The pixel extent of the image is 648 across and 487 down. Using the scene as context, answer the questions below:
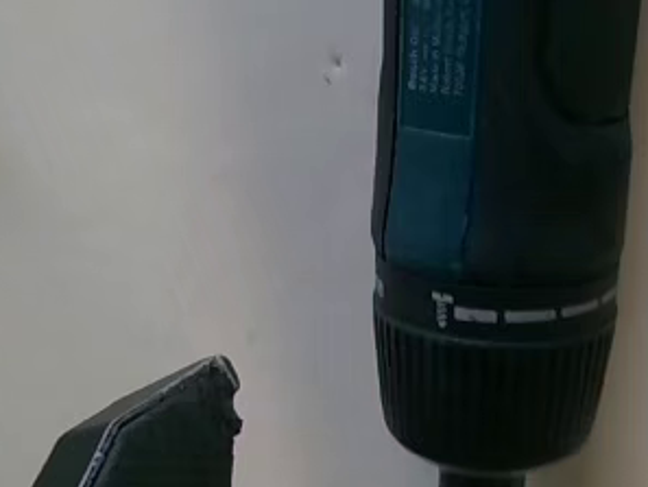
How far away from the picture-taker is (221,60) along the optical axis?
0.162 metres

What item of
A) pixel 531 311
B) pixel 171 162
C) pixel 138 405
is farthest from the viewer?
pixel 171 162

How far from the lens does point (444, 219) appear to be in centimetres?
12.4

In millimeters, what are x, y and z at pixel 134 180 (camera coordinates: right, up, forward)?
(-37, 13, 178)

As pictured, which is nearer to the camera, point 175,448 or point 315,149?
point 175,448

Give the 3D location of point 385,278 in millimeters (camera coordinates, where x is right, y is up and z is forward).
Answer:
(10, -5, 133)

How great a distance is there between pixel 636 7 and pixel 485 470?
0.074 metres

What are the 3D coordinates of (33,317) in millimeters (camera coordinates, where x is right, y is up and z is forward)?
(-63, -17, 198)

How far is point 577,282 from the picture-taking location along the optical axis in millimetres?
123

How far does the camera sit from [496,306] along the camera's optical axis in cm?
12.3

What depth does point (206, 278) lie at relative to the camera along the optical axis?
0.576ft

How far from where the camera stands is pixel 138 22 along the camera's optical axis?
0.553 feet

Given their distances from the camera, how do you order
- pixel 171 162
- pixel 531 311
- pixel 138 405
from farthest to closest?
pixel 171 162, pixel 531 311, pixel 138 405

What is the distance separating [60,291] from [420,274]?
0.097 metres

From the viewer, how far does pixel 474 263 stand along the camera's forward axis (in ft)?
0.403

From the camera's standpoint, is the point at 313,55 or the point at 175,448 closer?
the point at 175,448

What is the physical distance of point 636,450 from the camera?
14.6cm

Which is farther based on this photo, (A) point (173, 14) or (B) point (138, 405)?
(A) point (173, 14)

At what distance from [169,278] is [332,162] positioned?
4.5cm

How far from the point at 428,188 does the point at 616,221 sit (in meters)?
0.029

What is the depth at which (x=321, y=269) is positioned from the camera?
163mm

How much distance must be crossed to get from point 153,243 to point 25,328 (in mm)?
43
